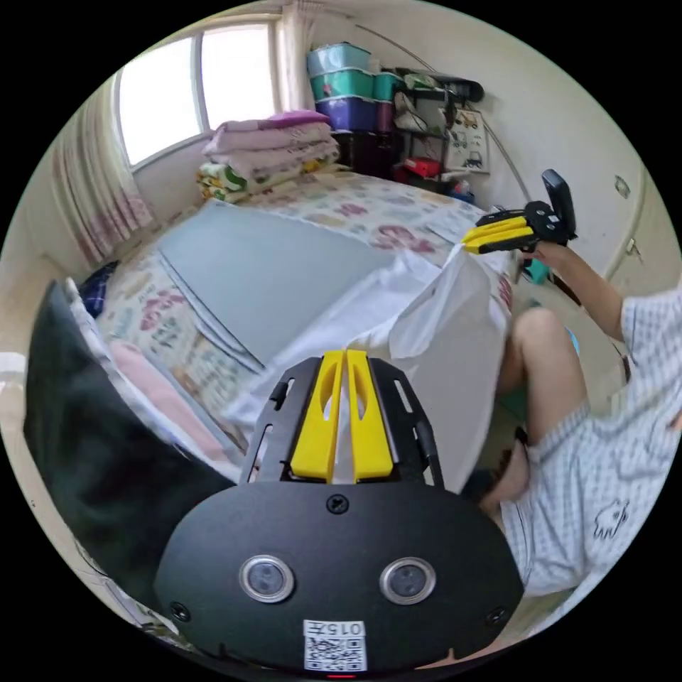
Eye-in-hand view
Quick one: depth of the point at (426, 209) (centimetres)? About 94.3 cm from the camera.
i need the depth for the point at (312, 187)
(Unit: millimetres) 1143 mm or so.
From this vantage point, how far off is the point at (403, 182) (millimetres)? 1822 mm.
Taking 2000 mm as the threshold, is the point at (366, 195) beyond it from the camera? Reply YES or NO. NO
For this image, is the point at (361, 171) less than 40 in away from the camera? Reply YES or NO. NO
